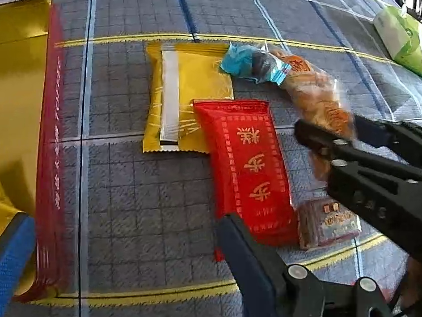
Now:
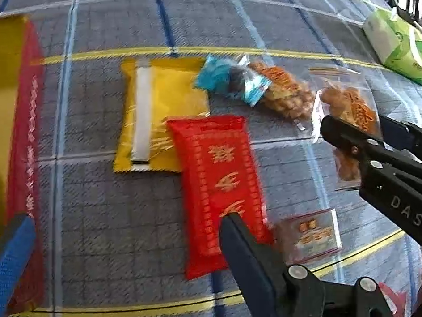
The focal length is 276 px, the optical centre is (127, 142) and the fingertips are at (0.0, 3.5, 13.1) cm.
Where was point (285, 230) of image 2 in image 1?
[310, 211]
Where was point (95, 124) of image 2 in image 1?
[121, 105]
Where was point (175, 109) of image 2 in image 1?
[201, 91]
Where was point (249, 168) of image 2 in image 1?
[274, 150]
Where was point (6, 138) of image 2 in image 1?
[33, 115]
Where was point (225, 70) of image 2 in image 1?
[248, 55]
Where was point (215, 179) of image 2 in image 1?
[243, 161]
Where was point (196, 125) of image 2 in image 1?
[223, 107]
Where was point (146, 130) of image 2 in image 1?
[174, 111]
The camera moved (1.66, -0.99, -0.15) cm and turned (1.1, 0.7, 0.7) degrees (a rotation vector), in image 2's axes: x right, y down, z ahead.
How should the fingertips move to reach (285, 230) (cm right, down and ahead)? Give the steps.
Same point in image 1: (310, 211)
Lens distortion: too large to triangulate
Estimated depth ≈ 14.6 cm
Right of the camera ≈ 9.9 cm
Down from the camera ≈ 5.5 cm
From the fingertips = (right, down, depth) - fingertips = (9.9, 5.5, 14.6) - (0.0, 3.5, 13.1) = (9.9, 2.0, 1.5) cm
Between the fingers? no
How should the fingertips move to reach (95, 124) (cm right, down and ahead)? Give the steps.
Same point in image 1: (121, 105)
Lens distortion: small
Corrected for the turn = (121, 105) rotated by (-1.1, -0.7, -0.7) degrees = (117, 110)
Disparity in x = 117 - 95 = 22 px
Pixels from centre = 117 - 127 = -10 px
Depth = (focal length × move right - pixels from centre × move ahead) / disparity = (276 × 1.66 - (-10) × (-0.15)) / 22 = (458.16 - 1.5) / 22 = 456.66 / 22 = 20.8 cm
Right of the camera = (x - centre x) × depth / focal length = (95 - 127) × 20.8 / 276 = -2.4 cm
Down from the camera = (y - centre y) × depth / focal length = (124 - 142) × 20.8 / 276 = -1.4 cm
From the fingertips = (right, down, depth) - fingertips = (-2.4, -1.4, 20.8) - (0.0, 3.5, 13.1) = (-2.4, -4.9, 7.7) cm
Between the fingers? no
